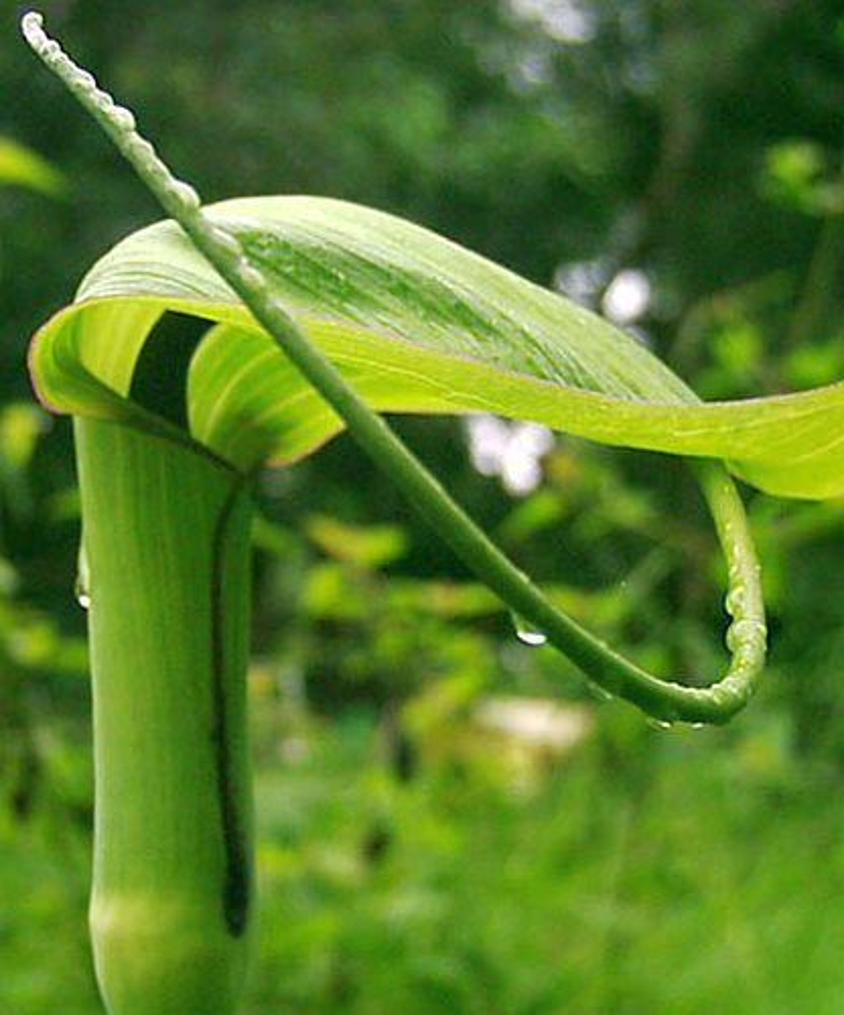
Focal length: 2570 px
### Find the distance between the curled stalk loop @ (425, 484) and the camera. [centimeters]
It's about 26 cm away.

